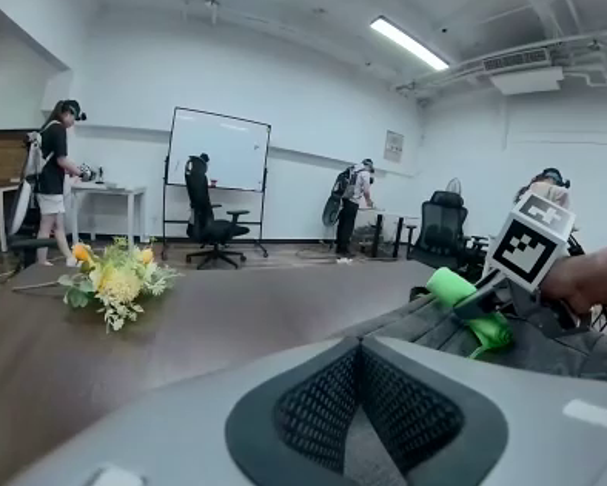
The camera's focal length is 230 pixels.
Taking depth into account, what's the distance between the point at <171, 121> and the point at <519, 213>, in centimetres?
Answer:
roughly 337.7 centimetres
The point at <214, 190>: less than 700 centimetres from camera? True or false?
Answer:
True.
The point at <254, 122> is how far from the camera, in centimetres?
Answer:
Looks like 268.4 centimetres.
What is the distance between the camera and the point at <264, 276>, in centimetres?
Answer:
Looks like 58.5 centimetres.
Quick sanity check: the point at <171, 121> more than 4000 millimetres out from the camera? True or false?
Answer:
False.
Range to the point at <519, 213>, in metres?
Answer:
That's 0.163 metres.
